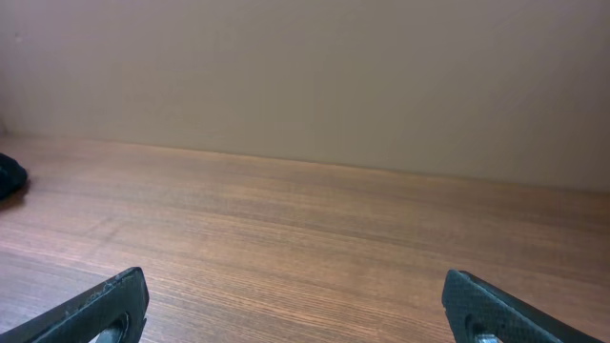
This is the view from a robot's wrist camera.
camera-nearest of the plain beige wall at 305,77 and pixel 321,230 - Pixel 321,230
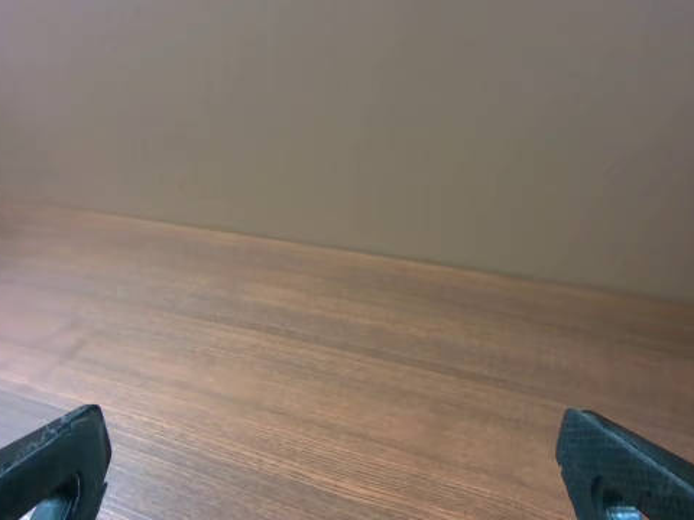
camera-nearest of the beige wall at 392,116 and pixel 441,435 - Pixel 441,435
